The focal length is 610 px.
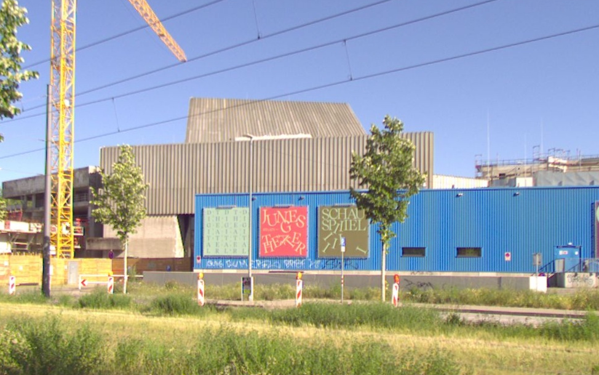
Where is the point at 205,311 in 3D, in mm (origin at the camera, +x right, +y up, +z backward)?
(-2879, -3688, -18429)

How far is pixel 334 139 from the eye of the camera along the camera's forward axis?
74.5 metres

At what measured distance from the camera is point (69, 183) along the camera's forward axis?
245 feet

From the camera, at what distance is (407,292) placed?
1298 inches

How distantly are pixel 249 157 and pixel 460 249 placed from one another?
108 ft

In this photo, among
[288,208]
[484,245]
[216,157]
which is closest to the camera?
[484,245]

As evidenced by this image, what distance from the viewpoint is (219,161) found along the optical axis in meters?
76.9

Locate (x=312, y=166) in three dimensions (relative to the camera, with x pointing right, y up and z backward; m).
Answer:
(1.50, 2.35, -74.38)

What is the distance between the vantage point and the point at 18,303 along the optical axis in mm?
24451

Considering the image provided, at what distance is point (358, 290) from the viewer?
3452 cm

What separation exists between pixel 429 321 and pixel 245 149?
6239 cm

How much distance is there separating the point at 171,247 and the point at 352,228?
32.1m

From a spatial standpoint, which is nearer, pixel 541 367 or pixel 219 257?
pixel 541 367

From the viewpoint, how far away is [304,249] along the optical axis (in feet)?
175

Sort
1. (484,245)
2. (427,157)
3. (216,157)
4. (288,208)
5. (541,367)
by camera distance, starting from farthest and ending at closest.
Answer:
(216,157) → (427,157) → (288,208) → (484,245) → (541,367)

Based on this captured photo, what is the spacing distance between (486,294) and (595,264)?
23725 millimetres

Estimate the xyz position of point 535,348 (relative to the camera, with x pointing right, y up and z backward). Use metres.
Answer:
(4.27, -2.83, -11.22)

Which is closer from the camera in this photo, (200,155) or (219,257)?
(219,257)

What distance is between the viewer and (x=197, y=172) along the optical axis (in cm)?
7721

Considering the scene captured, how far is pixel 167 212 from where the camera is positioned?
77287mm

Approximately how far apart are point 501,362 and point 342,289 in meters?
24.4

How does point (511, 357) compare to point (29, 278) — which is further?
point (29, 278)

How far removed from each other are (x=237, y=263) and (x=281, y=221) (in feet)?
17.7
